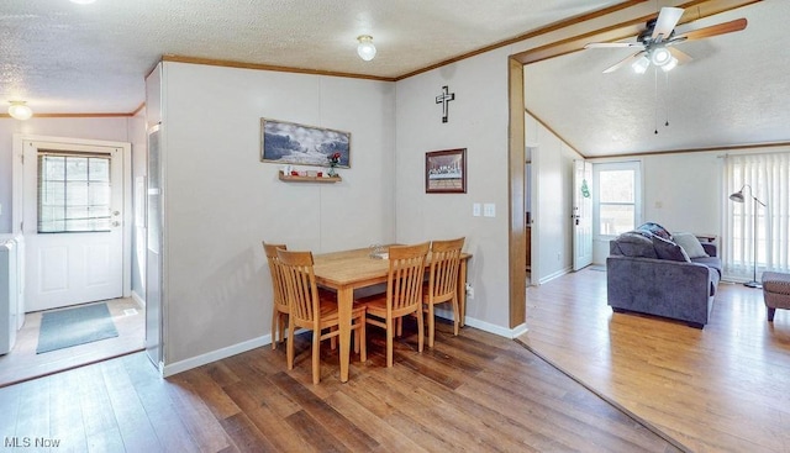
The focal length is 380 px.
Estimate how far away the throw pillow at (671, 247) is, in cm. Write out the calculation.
Edge pixels: (654, 248), (689, 258)
True size ≈ 37.7 cm
Apparent size = sqrt((689 - 654)^2 + (258 - 248)^2) = 36 px
Depth = focal length * true size / apparent size = 380 * 37.7 / 36 = 397.9 cm
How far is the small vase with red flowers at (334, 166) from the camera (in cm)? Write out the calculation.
Edge pixels: (334, 152), (333, 177)
True size ≈ 23.7 cm
Apparent size = sqrt((334 - 333)^2 + (177 - 152)^2) = 25 px
Depth = focal length * true size / apparent size = 380 * 23.7 / 25 = 360.2 cm
